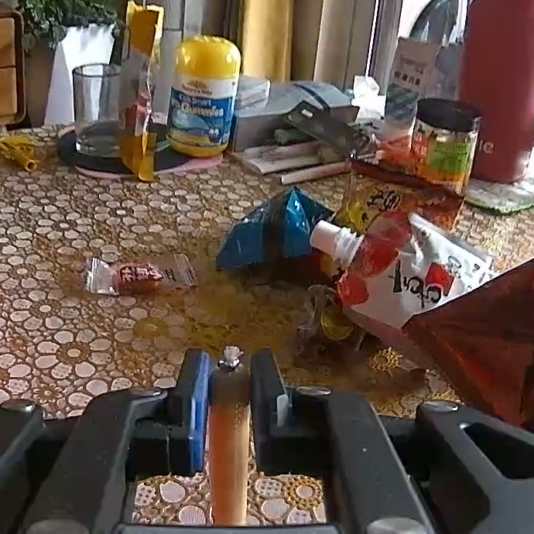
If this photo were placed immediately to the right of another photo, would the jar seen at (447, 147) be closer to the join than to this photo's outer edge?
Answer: no
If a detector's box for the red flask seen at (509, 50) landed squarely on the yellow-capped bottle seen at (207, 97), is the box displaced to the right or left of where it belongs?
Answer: left
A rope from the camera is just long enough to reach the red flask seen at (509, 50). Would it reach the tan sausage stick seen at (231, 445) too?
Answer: yes
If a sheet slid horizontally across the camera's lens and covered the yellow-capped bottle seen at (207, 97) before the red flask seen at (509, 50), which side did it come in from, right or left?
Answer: left
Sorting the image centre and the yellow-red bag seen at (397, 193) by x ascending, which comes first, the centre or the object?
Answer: the centre
